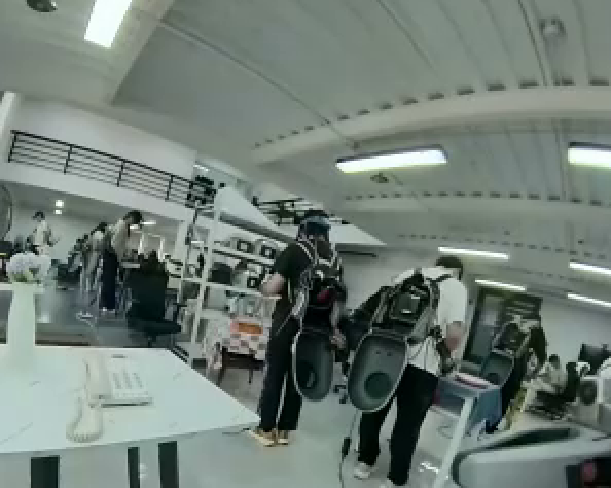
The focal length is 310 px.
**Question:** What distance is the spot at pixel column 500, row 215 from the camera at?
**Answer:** 4.31 metres.

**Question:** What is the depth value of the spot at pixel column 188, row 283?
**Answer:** 3.83 metres.

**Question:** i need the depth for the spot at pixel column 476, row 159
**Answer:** 3.29 metres.

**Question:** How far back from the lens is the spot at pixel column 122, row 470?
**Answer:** 1.16 metres.

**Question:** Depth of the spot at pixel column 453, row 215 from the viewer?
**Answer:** 4.92 metres.

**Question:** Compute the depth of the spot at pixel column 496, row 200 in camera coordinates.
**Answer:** 3.97 metres.

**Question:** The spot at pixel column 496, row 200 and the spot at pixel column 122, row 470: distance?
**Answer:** 4.83 metres.

